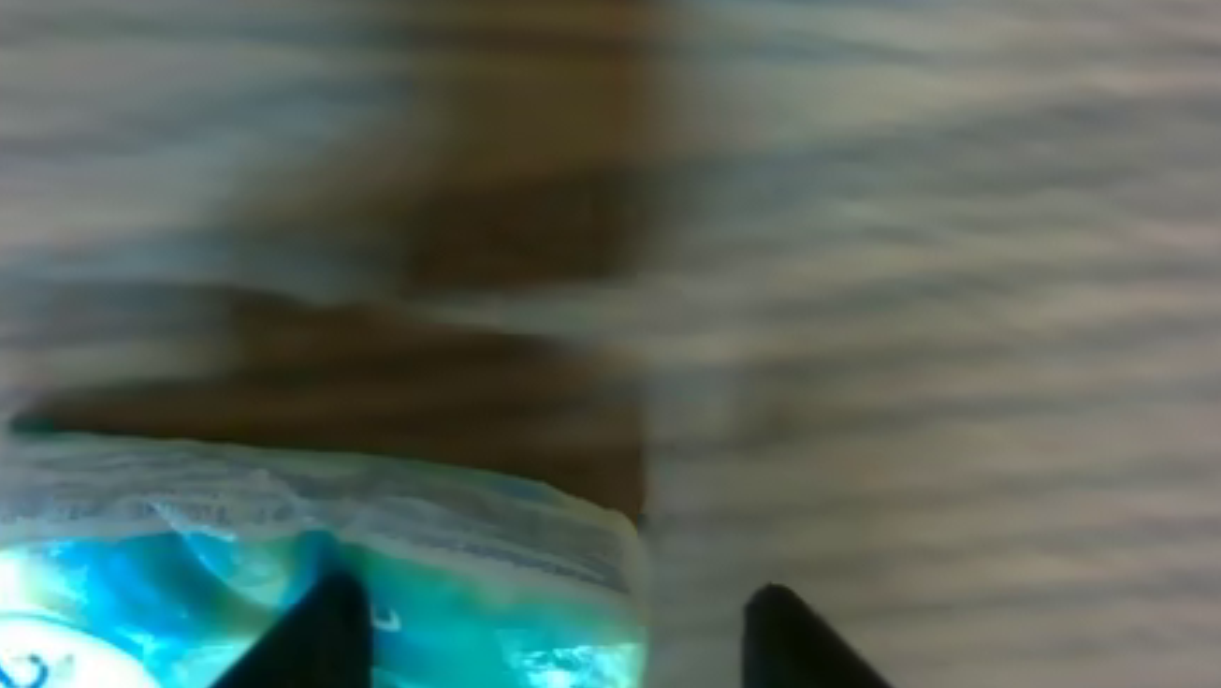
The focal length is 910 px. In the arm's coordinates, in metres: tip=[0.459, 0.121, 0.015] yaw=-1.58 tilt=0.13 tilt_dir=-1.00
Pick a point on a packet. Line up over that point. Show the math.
Packet: at (122, 551)
Going straight down, the gripper lands at: (582, 631)
Gap right in the image ≈ -0.045 m
Gap up in the image ≈ 0.011 m
Image right, in the arm's axes = (cos(yaw), sin(yaw)) = (cos(-1.58), sin(-1.58)) = (-0.009, -1.000)
Image up, in the arm's axes = (-sin(yaw), cos(yaw)) = (1.000, -0.009)
Move = gap right * image right + gap up * image up = -0.045 * (-0.009, -1.000) + 0.011 * (1.000, -0.009) = (0.011, 0.045) m
Goal = tip + move = (0.459, 0.121) + (0.011, 0.045) = (0.470, 0.166) m
Distance to move = sqrt(0.011^2 + 0.045^2) = 0.046 m
Lined up before moving (within 0.02 m)? 0.046 >= 0.02, so no
